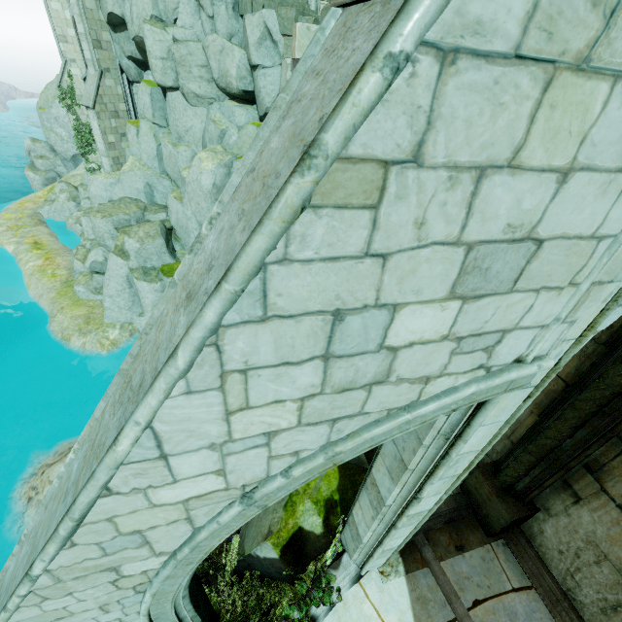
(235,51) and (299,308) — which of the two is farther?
(235,51)

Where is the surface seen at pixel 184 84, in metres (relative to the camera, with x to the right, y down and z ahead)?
(-6.38, -11.42, 15.66)

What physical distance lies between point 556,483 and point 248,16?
18382 millimetres

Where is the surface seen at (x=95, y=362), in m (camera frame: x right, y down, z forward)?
(-10.60, 2.51, 15.31)

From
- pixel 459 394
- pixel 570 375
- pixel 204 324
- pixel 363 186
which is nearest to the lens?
pixel 363 186

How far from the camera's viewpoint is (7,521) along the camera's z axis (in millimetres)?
10008

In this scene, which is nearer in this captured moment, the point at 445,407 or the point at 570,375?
the point at 445,407

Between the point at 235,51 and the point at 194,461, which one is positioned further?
the point at 235,51

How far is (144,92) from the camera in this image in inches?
685

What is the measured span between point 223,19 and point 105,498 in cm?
1852

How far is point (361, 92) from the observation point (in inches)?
34.1

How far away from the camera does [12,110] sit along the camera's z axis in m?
60.0

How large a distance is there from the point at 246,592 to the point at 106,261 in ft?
58.6

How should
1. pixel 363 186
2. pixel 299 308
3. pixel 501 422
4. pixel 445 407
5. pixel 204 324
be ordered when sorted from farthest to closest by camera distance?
pixel 501 422, pixel 445 407, pixel 299 308, pixel 204 324, pixel 363 186

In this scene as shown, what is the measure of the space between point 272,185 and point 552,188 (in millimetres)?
1140

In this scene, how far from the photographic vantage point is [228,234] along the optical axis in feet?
4.65

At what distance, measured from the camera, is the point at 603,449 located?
479 cm

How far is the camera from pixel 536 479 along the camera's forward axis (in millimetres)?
5590

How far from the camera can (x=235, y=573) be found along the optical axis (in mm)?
7316

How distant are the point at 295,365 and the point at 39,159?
132ft

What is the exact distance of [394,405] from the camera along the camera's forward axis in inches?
80.2

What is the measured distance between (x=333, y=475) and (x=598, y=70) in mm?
7227

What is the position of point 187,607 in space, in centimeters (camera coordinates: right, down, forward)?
(-164, 393, 411)
